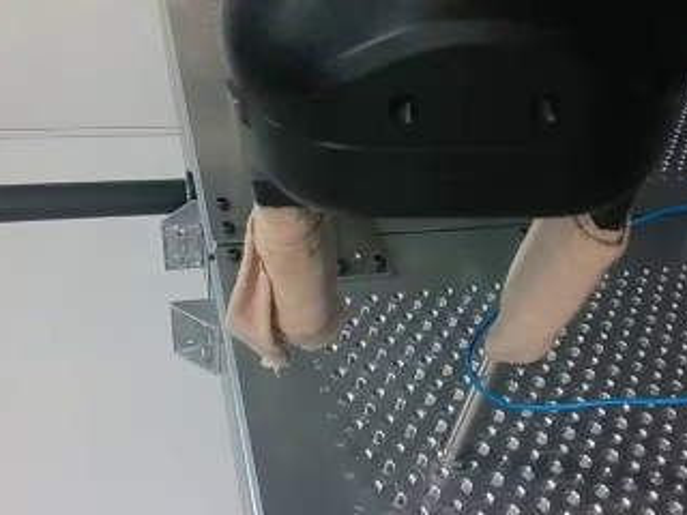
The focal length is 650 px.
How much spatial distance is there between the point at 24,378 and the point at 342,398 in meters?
0.746

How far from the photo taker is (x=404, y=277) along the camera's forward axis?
48.7 cm

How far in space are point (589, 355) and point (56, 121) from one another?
4.656 ft

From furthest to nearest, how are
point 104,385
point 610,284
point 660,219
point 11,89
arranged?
point 11,89 > point 104,385 > point 660,219 > point 610,284

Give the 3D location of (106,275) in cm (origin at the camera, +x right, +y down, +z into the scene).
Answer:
(-40.3, 3.2, 114.5)

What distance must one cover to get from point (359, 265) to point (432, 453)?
0.517 feet

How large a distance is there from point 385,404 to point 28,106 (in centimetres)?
138.8

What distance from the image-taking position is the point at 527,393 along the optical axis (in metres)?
0.419

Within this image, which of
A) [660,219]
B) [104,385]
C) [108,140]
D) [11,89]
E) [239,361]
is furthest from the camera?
[108,140]

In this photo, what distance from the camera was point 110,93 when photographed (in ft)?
5.017

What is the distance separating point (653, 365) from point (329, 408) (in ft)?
0.778

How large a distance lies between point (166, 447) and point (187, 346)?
1.658 ft

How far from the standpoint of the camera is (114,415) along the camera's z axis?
3.120ft

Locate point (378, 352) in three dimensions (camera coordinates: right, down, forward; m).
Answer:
(0.023, 0.063, 0.430)

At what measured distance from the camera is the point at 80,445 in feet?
2.994

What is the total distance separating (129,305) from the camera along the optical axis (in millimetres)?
1102

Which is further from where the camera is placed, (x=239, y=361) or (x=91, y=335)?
(x=91, y=335)

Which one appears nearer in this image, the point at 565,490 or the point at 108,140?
the point at 565,490

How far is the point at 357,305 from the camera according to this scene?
459 millimetres

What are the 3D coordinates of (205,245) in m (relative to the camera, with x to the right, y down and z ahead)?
(-0.103, -0.009, 0.496)

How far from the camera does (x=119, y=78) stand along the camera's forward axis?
4.960 ft

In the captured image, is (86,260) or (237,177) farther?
(86,260)

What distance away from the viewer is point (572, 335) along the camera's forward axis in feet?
1.519
